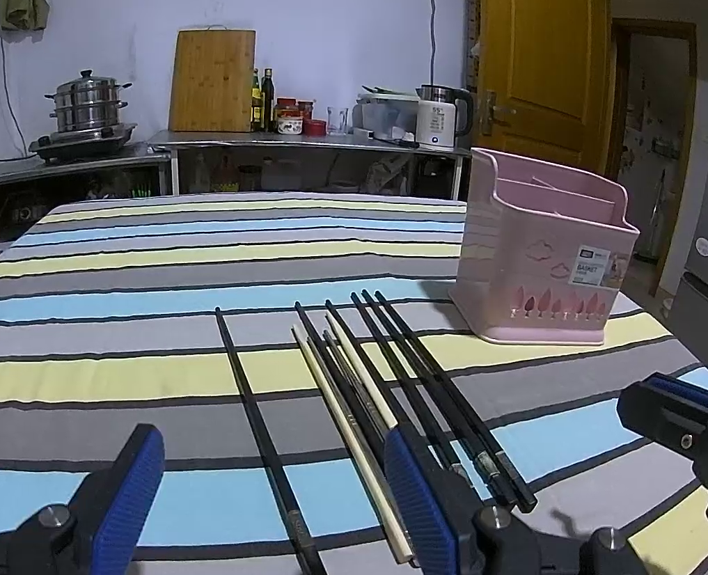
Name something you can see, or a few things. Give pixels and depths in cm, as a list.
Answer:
- pink utensil basket [546,253]: 30.8 cm
- steamer pot [87,110]: 113.2 cm

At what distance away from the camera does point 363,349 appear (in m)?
0.300

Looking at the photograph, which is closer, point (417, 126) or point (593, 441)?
point (593, 441)

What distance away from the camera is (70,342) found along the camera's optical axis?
10.27 inches

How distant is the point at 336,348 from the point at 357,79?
167.8cm

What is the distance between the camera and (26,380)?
0.216 metres

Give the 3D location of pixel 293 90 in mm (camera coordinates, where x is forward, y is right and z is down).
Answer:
(1630, -219, -815)

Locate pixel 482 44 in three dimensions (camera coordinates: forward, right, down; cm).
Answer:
(145.9, 55.0, -95.9)

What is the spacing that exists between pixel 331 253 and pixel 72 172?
105.3 cm

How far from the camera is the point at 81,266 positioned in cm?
37.6

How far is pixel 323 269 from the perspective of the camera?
0.424 m

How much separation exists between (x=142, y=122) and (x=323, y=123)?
0.732 m

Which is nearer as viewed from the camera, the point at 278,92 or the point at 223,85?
the point at 223,85

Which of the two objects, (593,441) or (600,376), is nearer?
(593,441)

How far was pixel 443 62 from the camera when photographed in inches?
69.87

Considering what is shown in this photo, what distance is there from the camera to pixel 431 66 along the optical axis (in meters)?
1.765

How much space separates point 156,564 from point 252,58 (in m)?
1.706

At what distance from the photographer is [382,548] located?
0.162 metres
